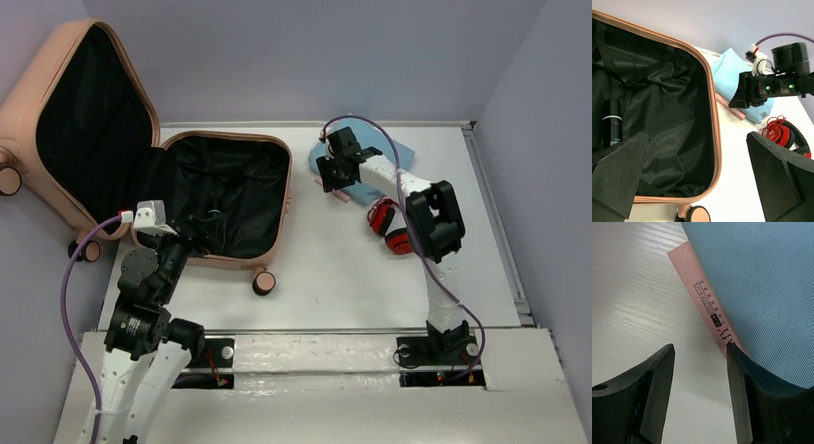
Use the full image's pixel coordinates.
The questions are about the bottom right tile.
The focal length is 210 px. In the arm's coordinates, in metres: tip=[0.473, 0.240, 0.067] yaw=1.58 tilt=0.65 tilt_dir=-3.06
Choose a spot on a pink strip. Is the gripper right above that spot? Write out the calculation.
Pink strip: pixel (705, 302)
Where the gripper would land: (703, 332)
Error right in the picture ≈ 0.002 m
Error up in the picture ≈ 0.028 m
Picture right, in the arm's axes = (cos(yaw), sin(yaw)) = (cos(1.58), sin(1.58)) = (-0.009, 1.000)
Picture up, in the arm's axes = (-sin(yaw), cos(yaw)) = (-1.000, -0.009)
Move = error right * picture right + error up * picture up = 0.002 * (-0.009, 1.000) + 0.028 * (-1.000, -0.009) = (-0.028, 0.002) m
Goal = tip + move = (0.473, 0.240) + (-0.028, 0.002) = (0.445, 0.242) m
Distance to move = sqrt((-0.028)^2 + 0.002^2) = 0.028 m
Lined up (within 0.02 m)? 0.028 >= 0.02, so no
